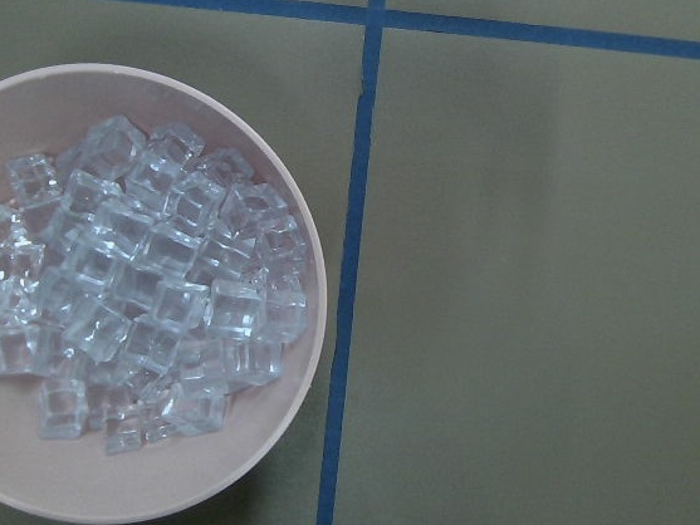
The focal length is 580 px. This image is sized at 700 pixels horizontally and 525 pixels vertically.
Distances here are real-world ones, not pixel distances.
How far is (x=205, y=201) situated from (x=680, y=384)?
30.1 cm

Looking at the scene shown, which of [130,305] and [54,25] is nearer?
[130,305]

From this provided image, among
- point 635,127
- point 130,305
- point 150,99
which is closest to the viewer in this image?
point 150,99

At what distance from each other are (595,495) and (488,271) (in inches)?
6.09

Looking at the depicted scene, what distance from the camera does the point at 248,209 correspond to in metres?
0.296

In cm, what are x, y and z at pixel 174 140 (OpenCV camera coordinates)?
(-8.9, -6.2, 29.6)

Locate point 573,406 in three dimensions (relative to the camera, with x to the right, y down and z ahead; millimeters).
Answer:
(137, 88, 355)

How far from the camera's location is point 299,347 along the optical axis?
296mm

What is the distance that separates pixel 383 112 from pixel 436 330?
0.443 feet

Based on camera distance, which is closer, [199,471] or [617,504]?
[199,471]

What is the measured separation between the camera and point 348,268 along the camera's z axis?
0.350m

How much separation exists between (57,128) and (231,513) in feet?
0.798

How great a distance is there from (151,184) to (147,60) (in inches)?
3.90

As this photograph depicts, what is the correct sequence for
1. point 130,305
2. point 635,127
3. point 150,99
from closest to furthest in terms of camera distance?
point 150,99
point 130,305
point 635,127

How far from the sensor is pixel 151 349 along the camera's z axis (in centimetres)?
29.8

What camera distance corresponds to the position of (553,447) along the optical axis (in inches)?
14.05

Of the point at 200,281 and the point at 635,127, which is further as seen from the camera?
the point at 635,127

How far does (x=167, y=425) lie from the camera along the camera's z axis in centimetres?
31.2

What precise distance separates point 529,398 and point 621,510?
9.2 cm

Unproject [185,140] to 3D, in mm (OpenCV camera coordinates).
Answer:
(-84, -63, 298)

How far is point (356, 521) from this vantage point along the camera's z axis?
0.361 m

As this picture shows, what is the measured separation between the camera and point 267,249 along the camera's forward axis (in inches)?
11.68

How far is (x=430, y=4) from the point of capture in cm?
33.8
